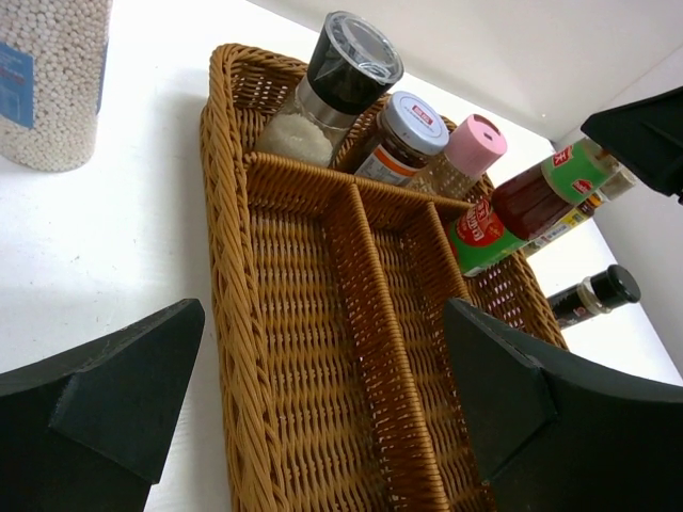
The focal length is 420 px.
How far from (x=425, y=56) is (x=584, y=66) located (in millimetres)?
296

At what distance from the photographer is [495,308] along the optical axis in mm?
407

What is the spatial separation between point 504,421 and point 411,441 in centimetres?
17.2

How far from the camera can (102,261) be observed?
0.256 meters

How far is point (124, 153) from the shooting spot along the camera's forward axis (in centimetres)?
30.2

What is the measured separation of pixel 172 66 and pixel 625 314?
672mm

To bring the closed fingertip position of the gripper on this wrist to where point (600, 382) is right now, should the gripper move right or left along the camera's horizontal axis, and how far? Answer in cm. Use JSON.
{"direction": "right", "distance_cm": 5.0}

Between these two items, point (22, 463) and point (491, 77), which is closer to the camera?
point (22, 463)

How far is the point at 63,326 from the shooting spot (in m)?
0.227

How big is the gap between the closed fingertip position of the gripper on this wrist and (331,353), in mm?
156

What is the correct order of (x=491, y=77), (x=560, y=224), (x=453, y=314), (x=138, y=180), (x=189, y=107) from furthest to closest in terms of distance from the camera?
(x=491, y=77) → (x=560, y=224) → (x=189, y=107) → (x=138, y=180) → (x=453, y=314)

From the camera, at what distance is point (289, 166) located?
11.59 inches

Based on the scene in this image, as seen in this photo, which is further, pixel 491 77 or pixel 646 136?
pixel 491 77

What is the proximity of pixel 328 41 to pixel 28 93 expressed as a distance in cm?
17.0

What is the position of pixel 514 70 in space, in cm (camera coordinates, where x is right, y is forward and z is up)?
(30.4, 69.1, 32.0)

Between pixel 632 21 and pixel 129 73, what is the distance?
0.733m

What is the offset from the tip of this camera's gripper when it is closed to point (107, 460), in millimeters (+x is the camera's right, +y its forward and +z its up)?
(-44, -60, -27)

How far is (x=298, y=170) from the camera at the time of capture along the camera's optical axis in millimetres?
298

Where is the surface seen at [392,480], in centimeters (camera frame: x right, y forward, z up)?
(3.7, 26.4, -14.0)

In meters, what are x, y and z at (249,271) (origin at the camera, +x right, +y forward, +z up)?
(-0.048, 0.236, -0.005)

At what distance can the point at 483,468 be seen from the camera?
4.23 inches

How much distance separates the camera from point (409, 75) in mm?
627

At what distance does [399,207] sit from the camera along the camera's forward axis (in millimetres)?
367

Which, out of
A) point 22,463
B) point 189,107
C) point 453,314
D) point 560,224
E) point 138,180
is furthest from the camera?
point 560,224

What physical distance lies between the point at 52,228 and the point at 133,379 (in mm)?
198

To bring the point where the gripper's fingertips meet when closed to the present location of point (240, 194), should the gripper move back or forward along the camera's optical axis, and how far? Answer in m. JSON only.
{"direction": "forward", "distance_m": 0.111}

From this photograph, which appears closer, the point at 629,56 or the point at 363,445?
the point at 363,445
